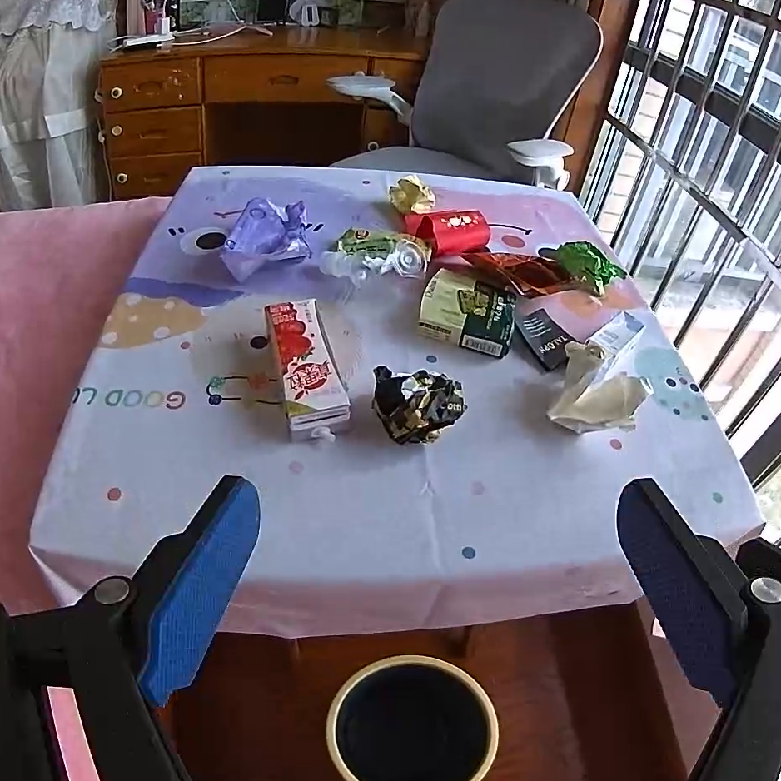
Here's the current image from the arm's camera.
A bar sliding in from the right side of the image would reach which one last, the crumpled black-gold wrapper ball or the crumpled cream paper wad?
the crumpled black-gold wrapper ball

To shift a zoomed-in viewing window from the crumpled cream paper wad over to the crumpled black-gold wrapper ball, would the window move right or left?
left

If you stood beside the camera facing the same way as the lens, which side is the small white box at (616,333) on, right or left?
right

